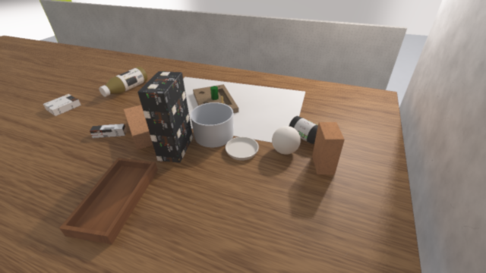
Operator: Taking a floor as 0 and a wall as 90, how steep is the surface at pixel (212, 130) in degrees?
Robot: 89
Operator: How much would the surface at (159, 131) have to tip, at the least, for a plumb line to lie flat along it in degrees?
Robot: 0
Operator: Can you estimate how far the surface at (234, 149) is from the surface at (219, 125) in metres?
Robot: 0.065
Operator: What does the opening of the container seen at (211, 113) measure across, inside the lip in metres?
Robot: 0.092
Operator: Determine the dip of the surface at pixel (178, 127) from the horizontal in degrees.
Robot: 90
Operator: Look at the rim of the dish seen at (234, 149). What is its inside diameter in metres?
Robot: 0.069
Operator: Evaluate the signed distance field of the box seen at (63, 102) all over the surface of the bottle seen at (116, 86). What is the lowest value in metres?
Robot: 0.060
